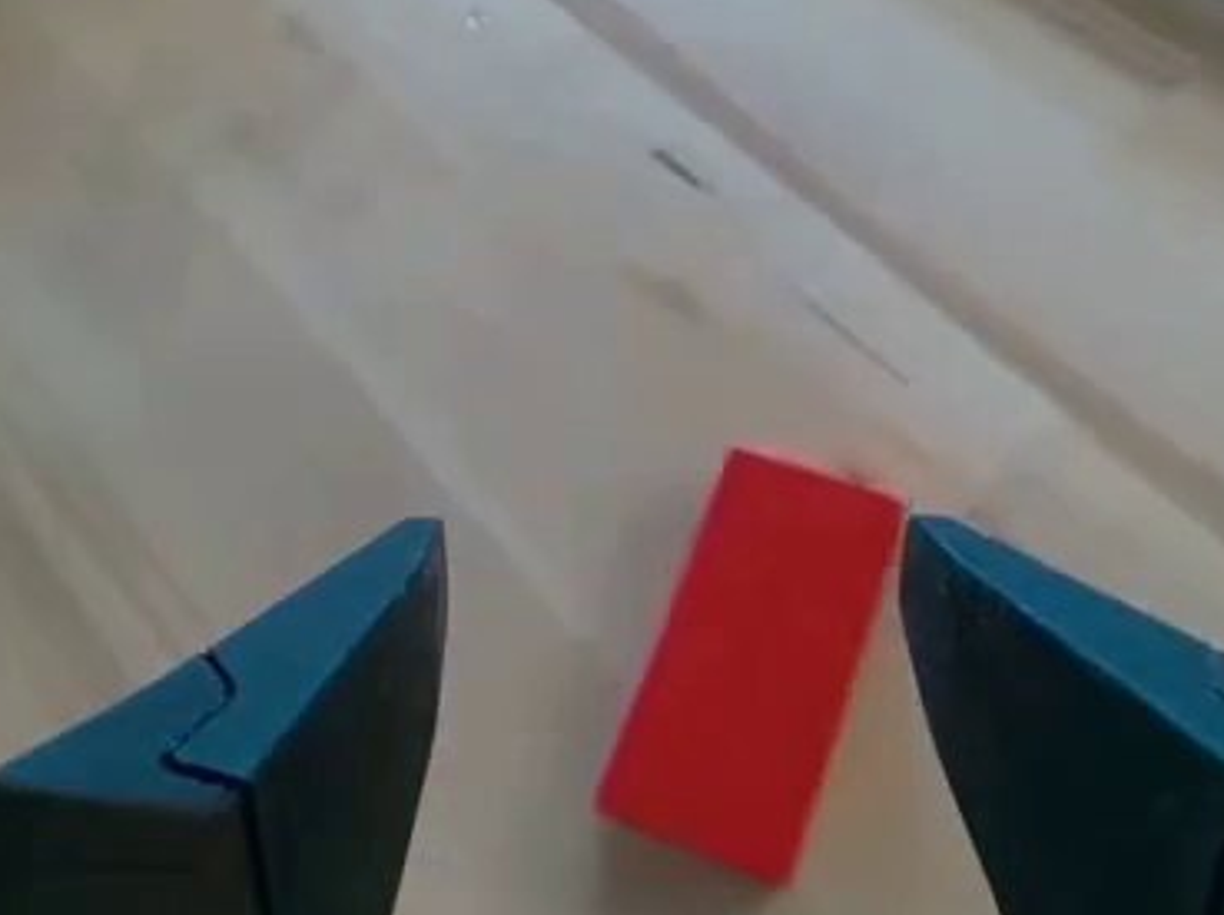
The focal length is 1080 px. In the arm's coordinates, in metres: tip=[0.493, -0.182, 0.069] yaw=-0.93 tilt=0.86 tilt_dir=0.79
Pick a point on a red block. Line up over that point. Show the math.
Red block: at (761, 654)
Where the gripper would land: (721, 689)
Gap right in the picture ≈ 0.006 m
Gap up in the picture ≈ 0.005 m
Picture right, in the arm's axes = (cos(yaw), sin(yaw)) = (cos(-0.93), sin(-0.93)) = (0.598, -0.802)
Picture up, in the arm's axes = (-sin(yaw), cos(yaw)) = (0.802, 0.598)
Move = gap right × picture right + gap up × picture up = 0.006 × (0.598, -0.802) + 0.005 × (0.802, 0.598) = (0.008, -0.002) m
New position = tip + move = (0.493, -0.182) + (0.008, -0.002) = (0.501, -0.184) m
Distance to move = √(0.008² + (-0.002)²) = 0.008 m
Lined up already (within 0.02 m)? 0.008 < 0.02, so yes
